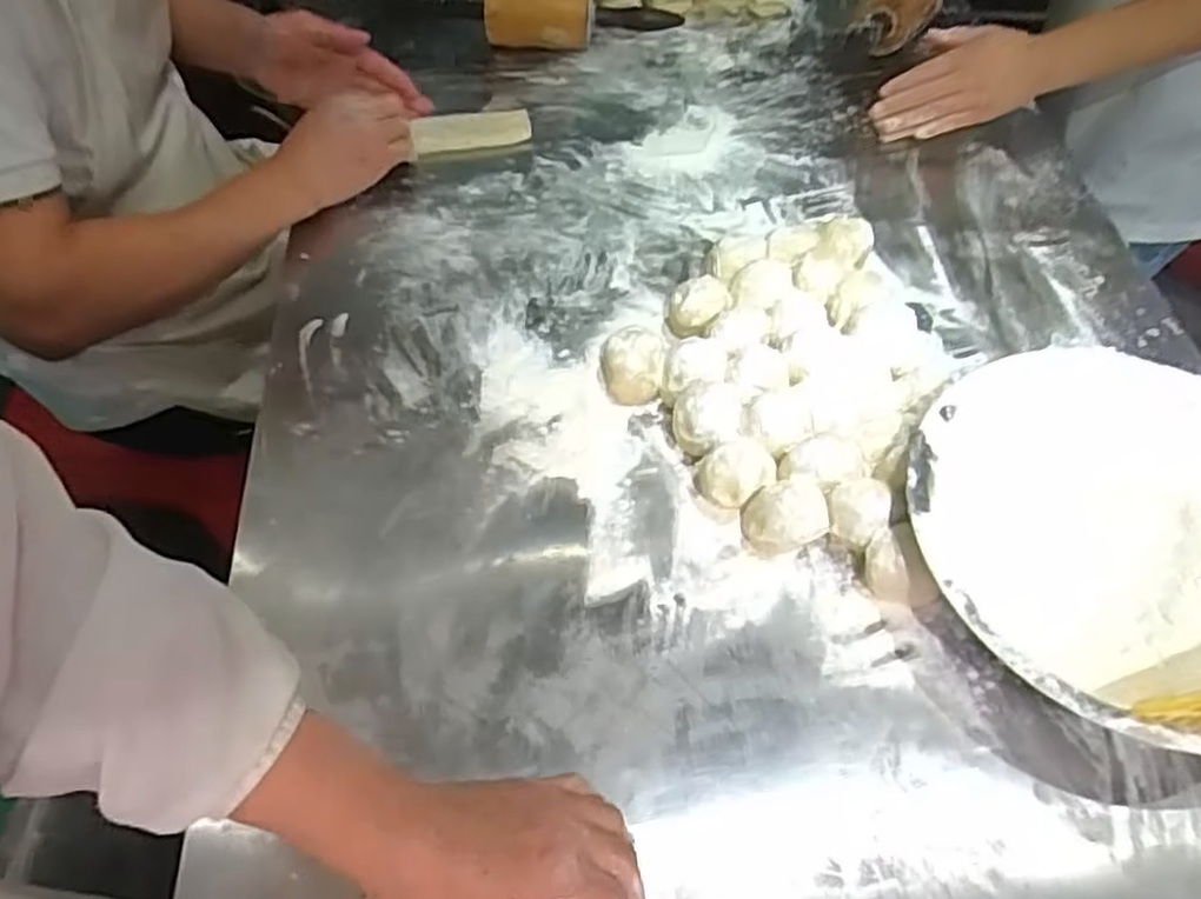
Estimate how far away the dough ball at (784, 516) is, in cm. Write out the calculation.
Edge pixels: (742, 534), (825, 499)
Physical span ≈ 6.5 cm
Span in pixels = √((825 − 742)² + (534 − 499)²) = 90 px
Focal length ≈ 820 px
Distance from the camera = focal length × physical span ÷ span in pixels = 820 × 6.5 ÷ 90 = 59.2 cm
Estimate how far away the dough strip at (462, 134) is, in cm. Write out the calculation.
Edge pixels: (411, 138), (531, 124)
Physical span ≈ 13.0 cm
Span in pixels = √((531 − 411)² + (138 − 124)²) = 121 px
Distance from the camera = focal length × physical span ÷ span in pixels = 820 × 13.0 ÷ 121 = 88.1 cm
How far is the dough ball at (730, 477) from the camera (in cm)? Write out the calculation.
Edge pixels: (702, 496), (765, 448)
Physical span ≈ 5.9 cm
Span in pixels = √((765 − 702)² + (496 − 448)²) = 79 px
Distance from the camera = focal length × physical span ÷ span in pixels = 820 × 5.9 ÷ 79 = 61.2 cm
